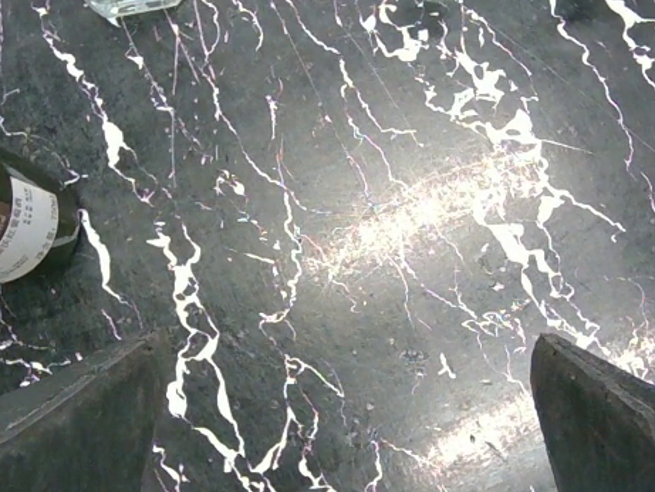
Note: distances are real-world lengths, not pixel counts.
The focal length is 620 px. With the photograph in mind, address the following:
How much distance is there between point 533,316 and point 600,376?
259 mm

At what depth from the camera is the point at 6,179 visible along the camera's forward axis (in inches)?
11.75

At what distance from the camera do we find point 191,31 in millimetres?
395

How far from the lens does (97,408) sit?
0.110 metres

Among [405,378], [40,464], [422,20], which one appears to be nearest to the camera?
[40,464]

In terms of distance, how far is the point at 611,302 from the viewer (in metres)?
0.354

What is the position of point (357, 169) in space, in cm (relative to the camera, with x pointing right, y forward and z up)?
(1.9, 37.5, 4.6)

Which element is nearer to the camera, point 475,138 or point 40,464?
point 40,464

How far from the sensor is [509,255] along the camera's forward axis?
362mm

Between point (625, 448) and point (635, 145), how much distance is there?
31.7 centimetres

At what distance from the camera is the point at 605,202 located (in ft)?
1.188

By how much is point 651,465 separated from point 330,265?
0.936 ft

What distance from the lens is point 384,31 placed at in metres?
0.386

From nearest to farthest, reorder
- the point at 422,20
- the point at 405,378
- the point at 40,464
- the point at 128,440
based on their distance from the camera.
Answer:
the point at 40,464 < the point at 128,440 < the point at 405,378 < the point at 422,20

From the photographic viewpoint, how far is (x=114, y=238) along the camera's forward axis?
1.249 feet

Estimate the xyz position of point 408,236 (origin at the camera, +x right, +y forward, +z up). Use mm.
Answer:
(49, 368, 5)

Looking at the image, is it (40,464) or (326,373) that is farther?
(326,373)

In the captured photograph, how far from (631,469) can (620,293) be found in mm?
289

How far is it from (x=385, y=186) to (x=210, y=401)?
0.165m

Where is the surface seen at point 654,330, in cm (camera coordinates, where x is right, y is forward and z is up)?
(19.3, 35.0, -5.0)

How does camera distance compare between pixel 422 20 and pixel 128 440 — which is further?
pixel 422 20

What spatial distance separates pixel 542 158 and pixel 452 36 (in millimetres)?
94

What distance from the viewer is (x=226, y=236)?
376mm
